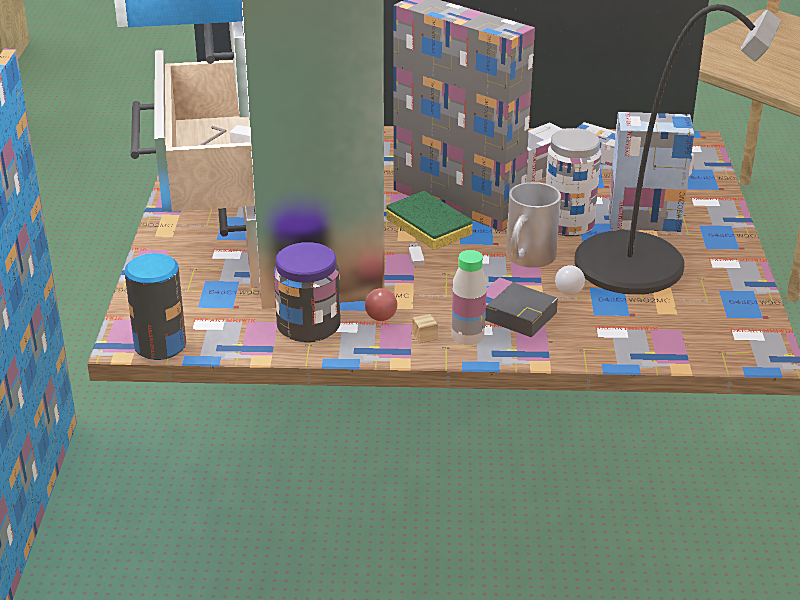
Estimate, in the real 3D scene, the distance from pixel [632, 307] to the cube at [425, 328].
1.0 ft
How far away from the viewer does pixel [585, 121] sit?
8.4 ft
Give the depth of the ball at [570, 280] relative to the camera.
6.0 ft
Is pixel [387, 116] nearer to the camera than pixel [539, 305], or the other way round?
pixel [539, 305]
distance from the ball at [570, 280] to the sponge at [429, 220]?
0.8 ft
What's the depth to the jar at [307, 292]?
5.6 ft
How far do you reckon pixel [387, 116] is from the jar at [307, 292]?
3.1 ft
